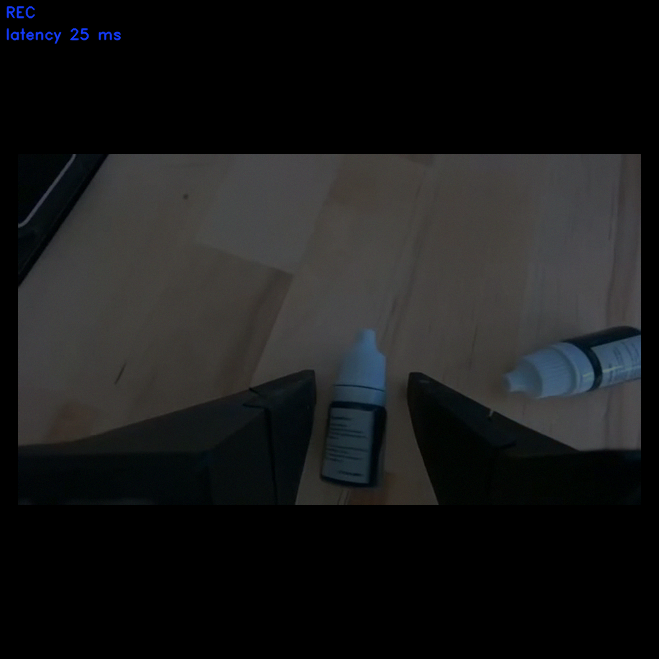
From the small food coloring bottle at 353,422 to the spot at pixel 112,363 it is 8.1 cm.
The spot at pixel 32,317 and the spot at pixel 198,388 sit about 6.2 cm from each other.
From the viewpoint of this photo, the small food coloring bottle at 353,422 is 9.0 cm away.
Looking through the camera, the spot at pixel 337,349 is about 10.8 cm away.
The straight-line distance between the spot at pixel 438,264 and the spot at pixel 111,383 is 12.0 cm.
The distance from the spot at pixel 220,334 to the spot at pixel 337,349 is 4.0 cm.
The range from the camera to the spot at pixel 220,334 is 10.7 cm.
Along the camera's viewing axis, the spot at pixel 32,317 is 10.5 cm out.
